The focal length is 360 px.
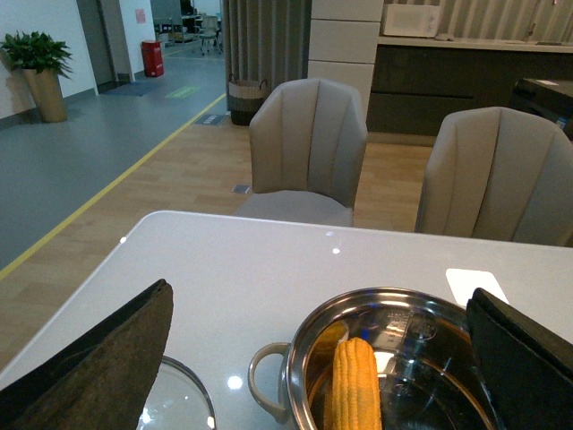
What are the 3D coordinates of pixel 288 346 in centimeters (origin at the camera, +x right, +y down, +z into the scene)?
(0.3, 13.0, 36.9)

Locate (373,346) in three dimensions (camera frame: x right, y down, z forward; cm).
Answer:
(10.2, 14.5, 41.3)

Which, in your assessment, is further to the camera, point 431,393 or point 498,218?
point 498,218

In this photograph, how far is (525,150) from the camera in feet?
3.555

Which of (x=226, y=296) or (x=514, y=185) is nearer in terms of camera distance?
(x=226, y=296)

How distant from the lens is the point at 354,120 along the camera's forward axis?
4.383ft

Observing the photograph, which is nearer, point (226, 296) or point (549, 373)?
point (549, 373)

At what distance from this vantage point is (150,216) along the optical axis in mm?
831

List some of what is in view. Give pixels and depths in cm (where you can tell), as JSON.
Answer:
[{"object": "pot", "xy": [295, 345], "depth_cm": 34.8}, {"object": "glass lid", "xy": [180, 403]}, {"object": "corn", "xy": [355, 384], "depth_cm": 34.0}]

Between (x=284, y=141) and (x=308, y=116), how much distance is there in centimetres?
14.7

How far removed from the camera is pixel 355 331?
40.0cm

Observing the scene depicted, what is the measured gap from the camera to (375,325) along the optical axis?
40.4 cm

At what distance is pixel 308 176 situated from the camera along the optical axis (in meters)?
1.594

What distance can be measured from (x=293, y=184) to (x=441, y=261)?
98.5cm

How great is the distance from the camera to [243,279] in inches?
25.69

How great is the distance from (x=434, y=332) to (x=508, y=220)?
971 millimetres

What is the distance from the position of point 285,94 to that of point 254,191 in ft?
1.404

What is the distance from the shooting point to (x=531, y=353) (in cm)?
7.6
